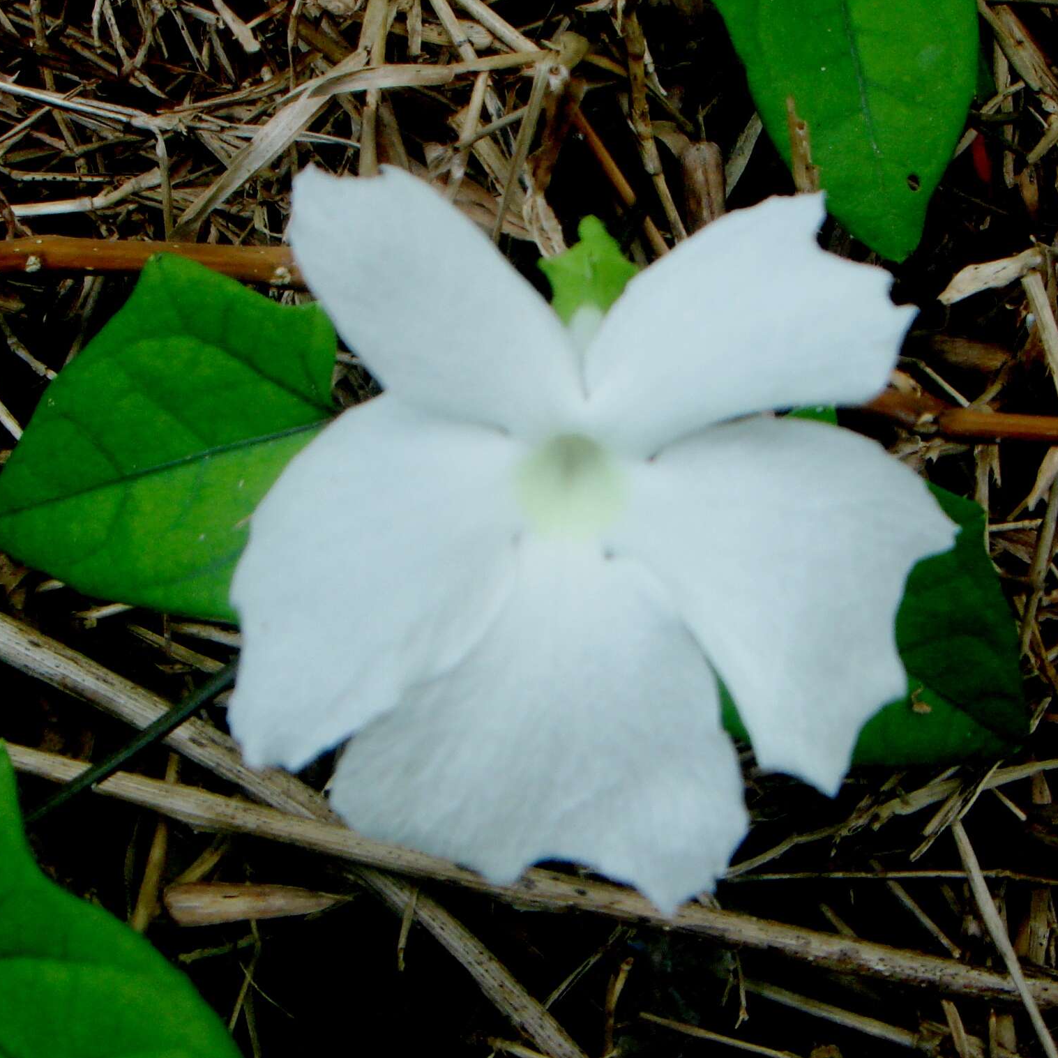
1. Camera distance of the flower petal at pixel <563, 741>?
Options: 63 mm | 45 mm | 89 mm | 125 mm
89 mm
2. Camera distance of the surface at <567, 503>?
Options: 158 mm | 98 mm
98 mm
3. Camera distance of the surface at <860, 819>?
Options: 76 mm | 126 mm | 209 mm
126 mm
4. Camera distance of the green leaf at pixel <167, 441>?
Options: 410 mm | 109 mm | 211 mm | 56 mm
109 mm
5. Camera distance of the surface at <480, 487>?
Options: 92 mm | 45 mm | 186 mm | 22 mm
92 mm
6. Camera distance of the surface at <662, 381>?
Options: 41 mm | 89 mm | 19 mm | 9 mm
89 mm
